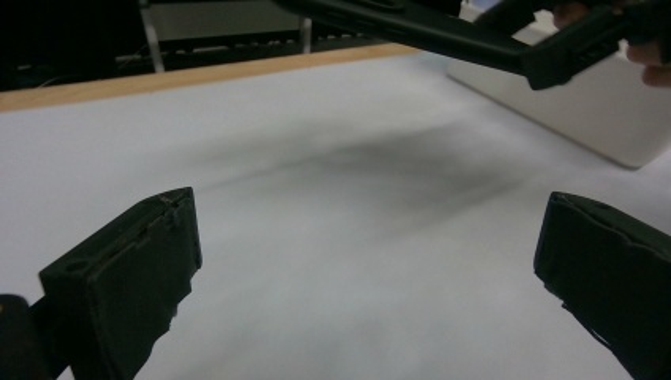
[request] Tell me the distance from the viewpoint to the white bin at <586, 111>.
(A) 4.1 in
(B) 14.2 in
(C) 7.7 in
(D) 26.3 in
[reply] B
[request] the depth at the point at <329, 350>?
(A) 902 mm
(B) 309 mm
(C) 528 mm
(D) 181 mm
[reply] D
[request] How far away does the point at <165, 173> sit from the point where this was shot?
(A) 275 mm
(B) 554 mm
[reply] A
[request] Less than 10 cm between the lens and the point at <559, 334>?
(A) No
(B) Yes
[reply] A
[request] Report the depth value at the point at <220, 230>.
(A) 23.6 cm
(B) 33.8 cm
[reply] A
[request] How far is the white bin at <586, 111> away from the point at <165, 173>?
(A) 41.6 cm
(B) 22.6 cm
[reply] A
